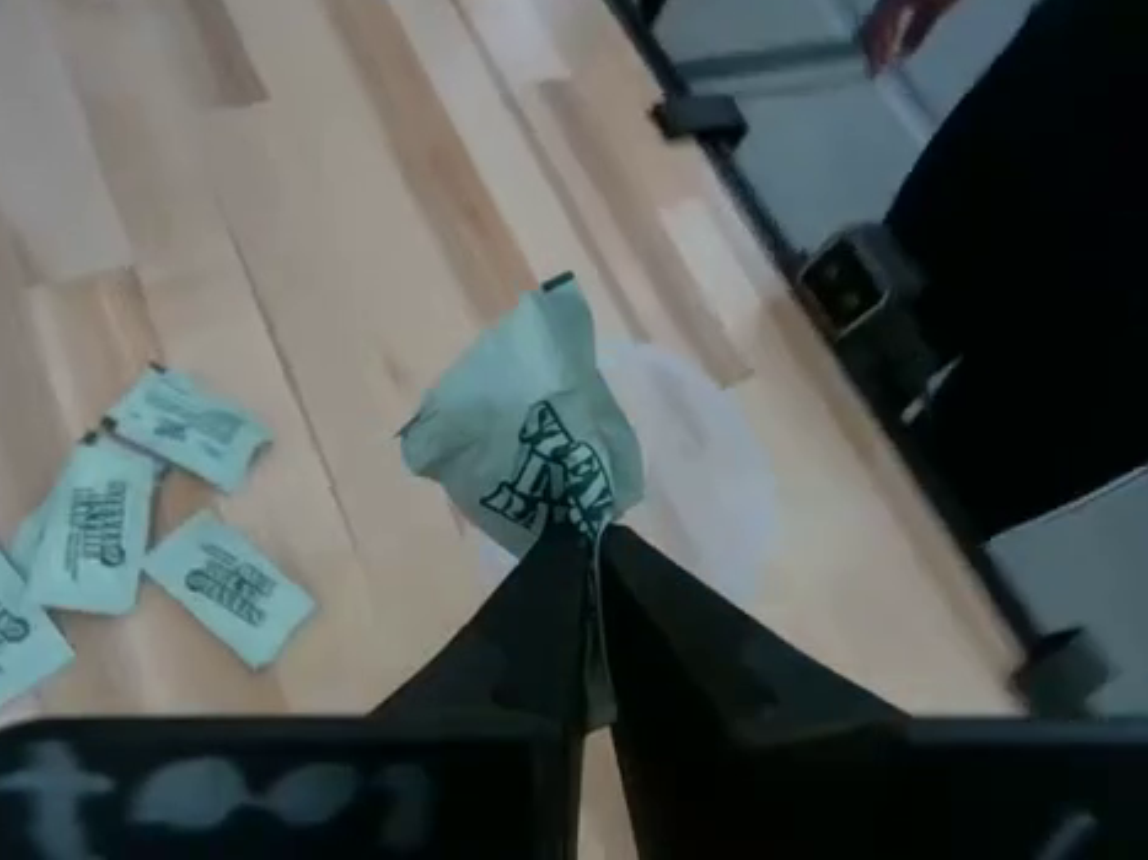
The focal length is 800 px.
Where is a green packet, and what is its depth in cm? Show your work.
Location: (210, 568)
Opposite edges: (172, 534), (287, 637)
Apparent size = √((287 − 172)² + (637 − 534)²) = 154 px
True size ≈ 6.0 cm
Depth = focal length × true size ÷ apparent size = 800 × 6.0 ÷ 154 = 31.2 cm
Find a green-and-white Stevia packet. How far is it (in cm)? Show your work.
Location: (183, 421)
Opposite edges: (128, 392), (251, 457)
Apparent size = √((251 − 128)² + (457 − 392)²) = 139 px
True size ≈ 5.8 cm
Depth = focal length × true size ÷ apparent size = 800 × 5.8 ÷ 139 = 33.4 cm
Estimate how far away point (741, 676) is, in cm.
6.6
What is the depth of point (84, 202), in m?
0.358
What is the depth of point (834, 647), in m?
0.366
